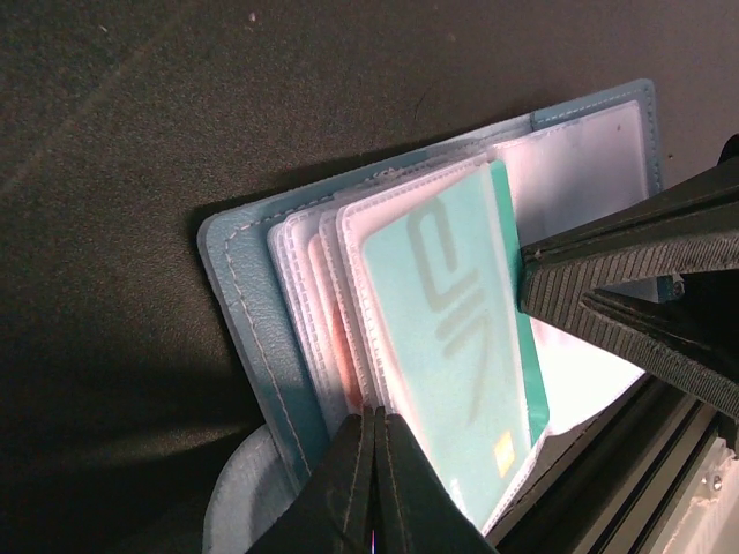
### Which way and how far, horizontally and vertically, to line the fingers up with the teal VIP card?
Right by 2.0 centimeters, up by 0.5 centimeters

### Along the gripper's pointing direction, how far is the fingertip plane from the teal VIP card?
Approx. 1.5 centimeters

